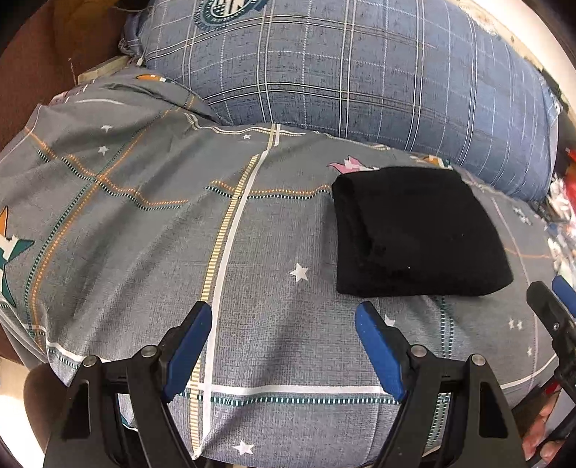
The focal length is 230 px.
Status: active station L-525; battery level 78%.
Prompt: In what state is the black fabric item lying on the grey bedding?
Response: Folded

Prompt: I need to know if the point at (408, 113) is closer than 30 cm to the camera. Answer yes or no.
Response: No.

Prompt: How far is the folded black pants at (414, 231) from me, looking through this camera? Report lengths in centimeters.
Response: 16.4 cm.

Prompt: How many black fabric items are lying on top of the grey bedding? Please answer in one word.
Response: One

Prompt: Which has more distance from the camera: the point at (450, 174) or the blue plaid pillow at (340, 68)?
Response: The blue plaid pillow at (340, 68).

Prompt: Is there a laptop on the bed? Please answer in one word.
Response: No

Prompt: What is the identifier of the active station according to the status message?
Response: L-525

